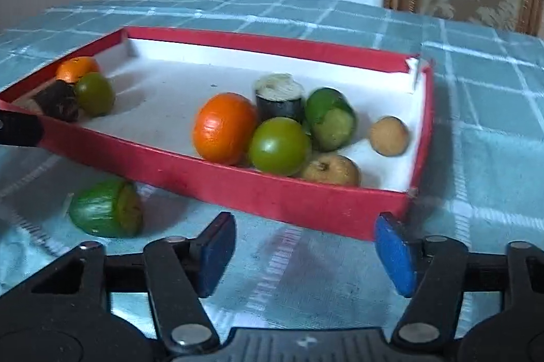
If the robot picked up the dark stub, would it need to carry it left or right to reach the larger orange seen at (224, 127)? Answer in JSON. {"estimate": "right"}
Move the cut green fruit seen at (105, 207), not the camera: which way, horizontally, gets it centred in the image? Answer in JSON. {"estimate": "right"}
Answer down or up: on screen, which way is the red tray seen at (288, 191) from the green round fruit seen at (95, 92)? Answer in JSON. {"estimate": "down"}
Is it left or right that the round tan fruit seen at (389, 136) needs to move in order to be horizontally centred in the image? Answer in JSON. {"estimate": "left"}
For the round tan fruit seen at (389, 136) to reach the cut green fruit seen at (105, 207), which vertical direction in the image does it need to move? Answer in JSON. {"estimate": "down"}
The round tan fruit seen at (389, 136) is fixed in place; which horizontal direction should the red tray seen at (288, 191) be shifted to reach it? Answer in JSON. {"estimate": "right"}
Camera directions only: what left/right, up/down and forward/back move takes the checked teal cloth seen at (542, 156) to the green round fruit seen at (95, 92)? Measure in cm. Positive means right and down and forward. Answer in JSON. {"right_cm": -34.8, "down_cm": -5.0, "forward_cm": 0.4}
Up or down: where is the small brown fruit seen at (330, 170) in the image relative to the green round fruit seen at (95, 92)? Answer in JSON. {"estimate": "down"}
